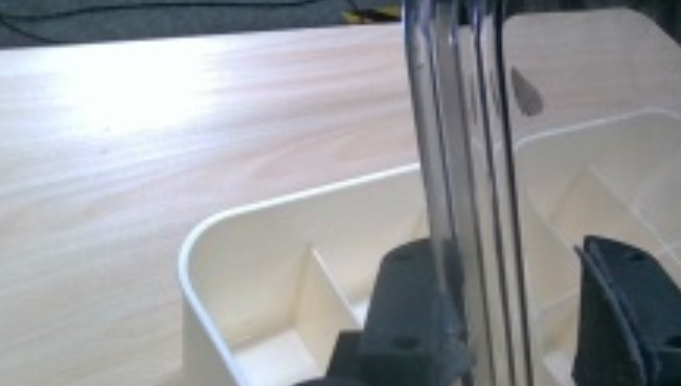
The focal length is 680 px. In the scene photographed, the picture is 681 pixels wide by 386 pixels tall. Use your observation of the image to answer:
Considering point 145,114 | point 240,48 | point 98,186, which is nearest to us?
point 98,186

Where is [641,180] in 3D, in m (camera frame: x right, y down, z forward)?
(0.078, -0.004, 0.167)

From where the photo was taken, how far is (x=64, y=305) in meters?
0.285

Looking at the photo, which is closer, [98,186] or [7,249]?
[7,249]

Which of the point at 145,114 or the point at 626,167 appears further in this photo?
the point at 145,114

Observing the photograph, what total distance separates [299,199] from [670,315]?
0.182 m

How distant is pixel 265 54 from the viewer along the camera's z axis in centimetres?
43.1

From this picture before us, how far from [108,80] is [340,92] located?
0.417 ft

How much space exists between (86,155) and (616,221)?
260 mm

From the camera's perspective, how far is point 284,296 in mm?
279

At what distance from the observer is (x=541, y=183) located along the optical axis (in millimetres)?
147

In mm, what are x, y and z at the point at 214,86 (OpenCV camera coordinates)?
(-67, -58, 400)

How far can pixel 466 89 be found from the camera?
88 millimetres

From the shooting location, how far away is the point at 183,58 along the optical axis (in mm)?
410

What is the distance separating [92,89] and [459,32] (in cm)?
32.0

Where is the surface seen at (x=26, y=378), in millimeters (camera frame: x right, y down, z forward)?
(-112, 68, 261)

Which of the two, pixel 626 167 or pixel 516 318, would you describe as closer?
pixel 516 318

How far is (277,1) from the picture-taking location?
168.8 cm

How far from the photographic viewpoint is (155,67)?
39.8 cm

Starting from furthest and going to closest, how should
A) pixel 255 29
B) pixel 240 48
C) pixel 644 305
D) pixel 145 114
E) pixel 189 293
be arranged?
pixel 255 29 → pixel 240 48 → pixel 145 114 → pixel 189 293 → pixel 644 305

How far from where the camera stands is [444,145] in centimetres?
9.0

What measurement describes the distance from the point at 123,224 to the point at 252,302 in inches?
3.23

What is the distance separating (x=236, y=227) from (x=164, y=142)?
0.137m
